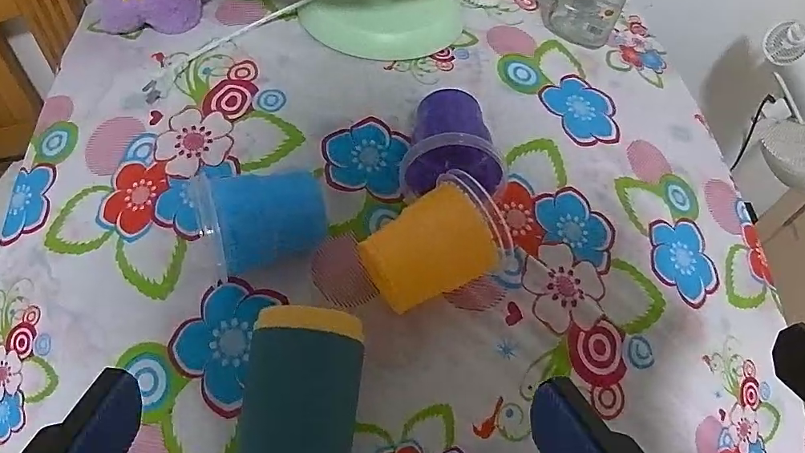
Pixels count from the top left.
Compared with the dark teal cup at 300,402, does the blue cup at 268,219 have more room between it and the photo's bottom edge?
[a] no
[b] yes
-> [b]
If the purple cup at 451,149 shifted slightly left in the frame, would the horizontal distance between the purple cup at 451,149 and the dark teal cup at 300,402 shrink?
[a] no
[b] yes
-> [b]
Suppose the gripper picks items starting from the bottom of the frame and working up. Which of the dark teal cup at 300,402 or the orange cup at 429,249 does it pick second?
[a] the dark teal cup
[b] the orange cup
-> [b]
If an object sitting exactly at the photo's centre swapped places with the blue cup at 268,219, which way would the blue cup at 268,219 move, right or left?
[a] right
[b] left
-> [a]
Suppose the purple cup at 451,149 leans over sideways onto the blue cup at 268,219. Which side of the purple cup at 451,149 should be propped, left or right, camera's view?
[a] left
[b] right
-> [a]
If a cover slid in from the right edge of the image, would the dark teal cup at 300,402 be hidden after or before the orange cup at 429,249?
[a] after
[b] before
-> [a]
